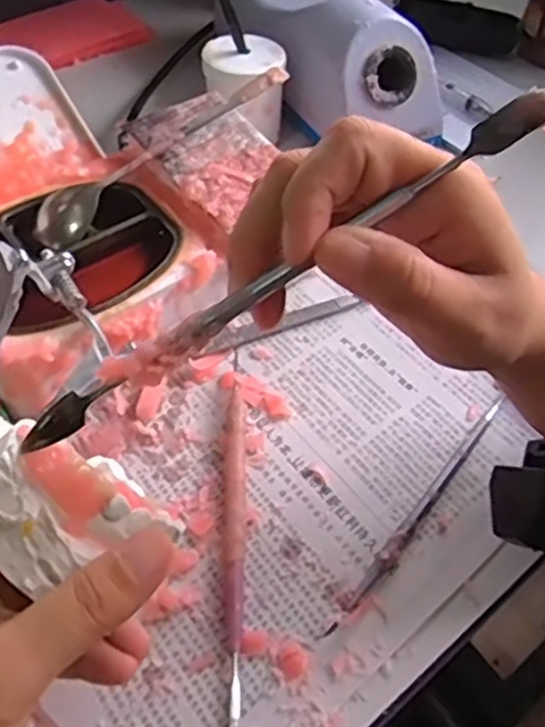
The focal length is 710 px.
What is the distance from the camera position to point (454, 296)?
20.2cm

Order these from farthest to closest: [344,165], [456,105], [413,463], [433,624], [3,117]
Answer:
[456,105] > [3,117] > [413,463] > [433,624] > [344,165]

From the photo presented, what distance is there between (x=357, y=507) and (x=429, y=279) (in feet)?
0.558

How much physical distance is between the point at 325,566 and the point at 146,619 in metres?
0.077

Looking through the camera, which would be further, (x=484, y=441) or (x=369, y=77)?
(x=369, y=77)

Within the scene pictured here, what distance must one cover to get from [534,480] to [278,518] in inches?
4.50

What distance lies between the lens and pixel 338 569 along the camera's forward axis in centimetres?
32.5

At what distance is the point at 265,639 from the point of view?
308 mm

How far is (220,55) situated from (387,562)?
33.2cm

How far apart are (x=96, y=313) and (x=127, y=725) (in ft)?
0.542

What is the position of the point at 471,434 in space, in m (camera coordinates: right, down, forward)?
(0.100, 0.034, 0.361)

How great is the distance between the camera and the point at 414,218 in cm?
20.8

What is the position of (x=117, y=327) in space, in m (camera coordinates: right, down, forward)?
(-0.073, -0.018, 0.344)

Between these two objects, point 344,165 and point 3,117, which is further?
point 3,117

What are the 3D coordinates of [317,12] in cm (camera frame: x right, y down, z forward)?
(3.0, -23.8, 45.4)

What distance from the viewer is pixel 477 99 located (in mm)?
538

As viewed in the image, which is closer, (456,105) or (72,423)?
(72,423)

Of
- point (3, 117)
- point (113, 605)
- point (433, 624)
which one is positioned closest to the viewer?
point (113, 605)

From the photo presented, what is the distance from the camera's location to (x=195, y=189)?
14.80 inches

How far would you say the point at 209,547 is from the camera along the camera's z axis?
32.9 cm

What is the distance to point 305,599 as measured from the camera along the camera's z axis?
31.8cm

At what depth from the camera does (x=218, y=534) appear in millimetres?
332

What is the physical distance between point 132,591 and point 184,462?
0.448ft
